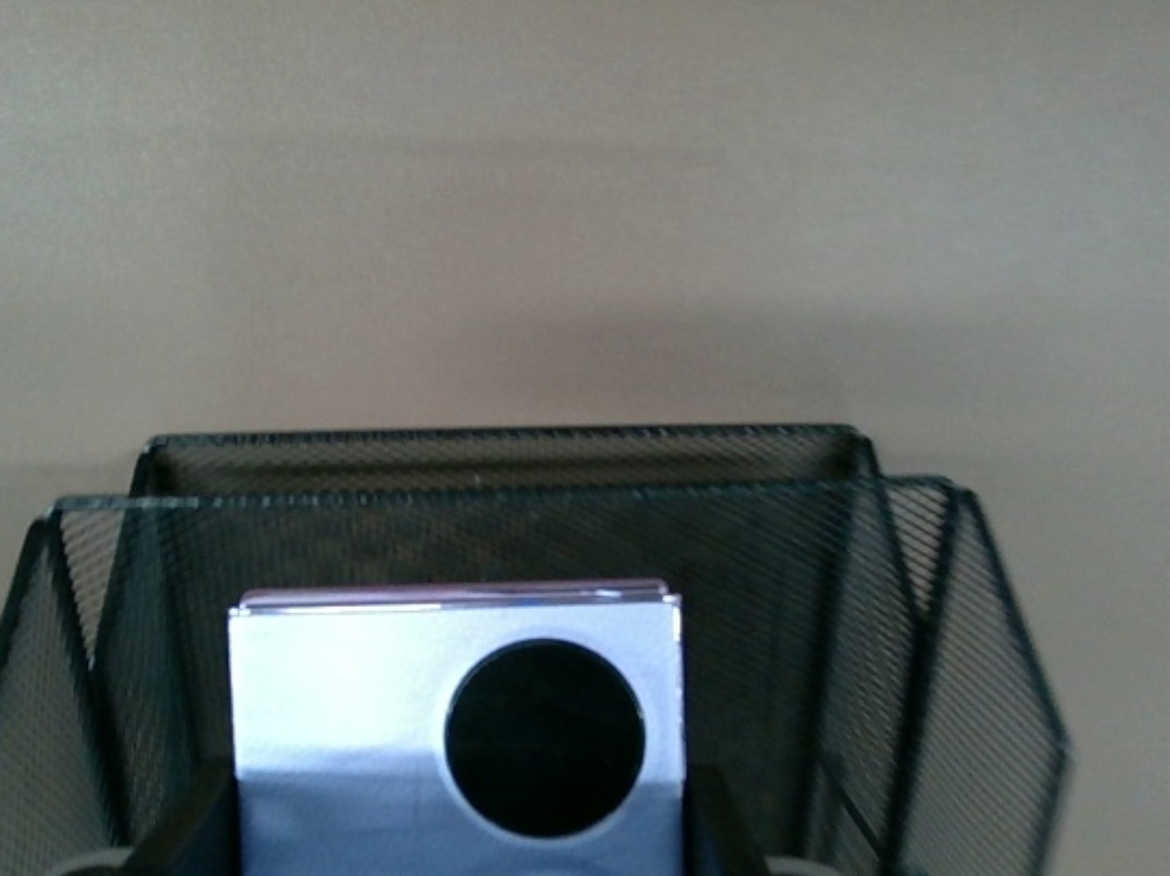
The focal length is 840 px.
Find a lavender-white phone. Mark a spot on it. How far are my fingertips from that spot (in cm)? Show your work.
Where the fingertips would meet: at (472, 792), depth: about 16.4 cm
Lavender-white phone: at (458, 823), depth: about 14.0 cm
Ahead = object depth - fingertip depth = 14.0 - 16.4 = -2.4 cm
Right of the fingertips: about -0.1 cm
Down from the fingertips: about -0.3 cm
Straight-line distance = sqrt(ahead^2 + right^2 + down^2) = sqrt((-2.4)^2 + (-0.1)^2 + (-0.3)^2) = 2.4 cm
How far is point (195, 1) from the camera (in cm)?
23.9
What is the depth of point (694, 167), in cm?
26.4
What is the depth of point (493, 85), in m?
0.252
